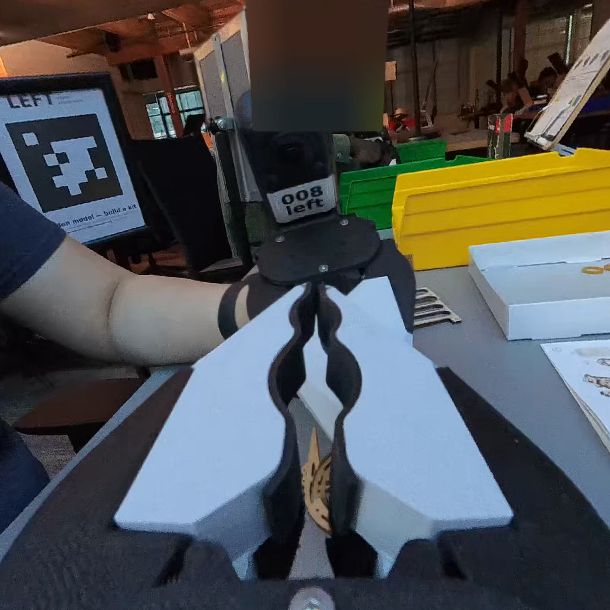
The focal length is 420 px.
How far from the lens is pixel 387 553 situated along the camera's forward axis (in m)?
0.070

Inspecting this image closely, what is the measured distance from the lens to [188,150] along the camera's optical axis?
59.73 inches

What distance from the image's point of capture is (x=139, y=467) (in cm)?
7.2

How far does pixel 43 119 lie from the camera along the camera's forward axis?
2.515ft

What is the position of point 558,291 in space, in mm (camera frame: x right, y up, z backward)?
(260, 12, -420)

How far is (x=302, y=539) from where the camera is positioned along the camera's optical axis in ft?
0.682

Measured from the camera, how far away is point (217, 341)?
37.1 centimetres

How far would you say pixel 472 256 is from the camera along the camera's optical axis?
1.558ft

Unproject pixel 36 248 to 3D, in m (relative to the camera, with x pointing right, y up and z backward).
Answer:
(-0.250, 0.051, -0.402)

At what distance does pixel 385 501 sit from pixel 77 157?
0.918 meters

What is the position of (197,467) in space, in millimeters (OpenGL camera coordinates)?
(-19, -29, -72)

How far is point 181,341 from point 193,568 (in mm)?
347

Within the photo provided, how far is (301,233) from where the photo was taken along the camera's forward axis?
25.8cm

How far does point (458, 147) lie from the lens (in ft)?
5.756

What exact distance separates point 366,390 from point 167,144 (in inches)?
59.46
